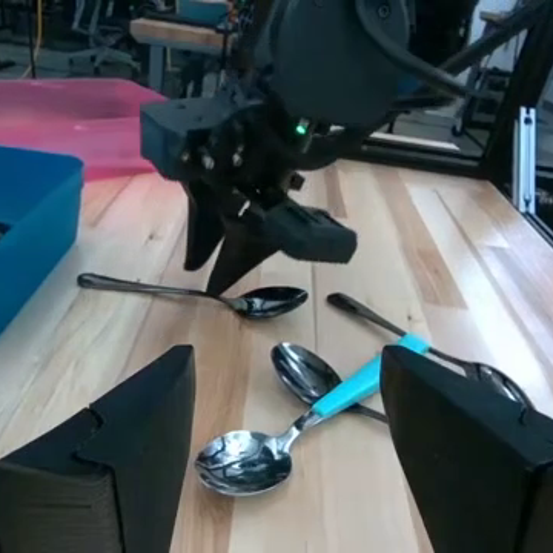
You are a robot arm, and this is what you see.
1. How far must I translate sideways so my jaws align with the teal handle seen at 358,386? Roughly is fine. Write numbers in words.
fifty-seven millimetres right
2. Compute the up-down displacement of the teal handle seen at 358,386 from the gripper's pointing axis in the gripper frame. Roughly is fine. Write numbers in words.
one hundred two millimetres down
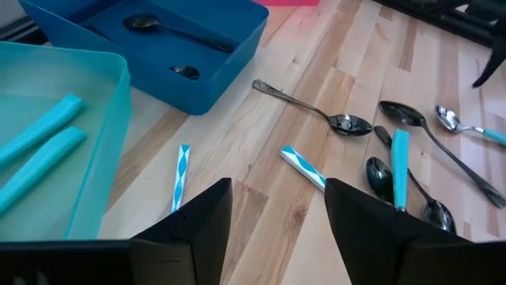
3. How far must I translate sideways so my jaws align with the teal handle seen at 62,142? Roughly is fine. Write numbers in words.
two hundred four millimetres left
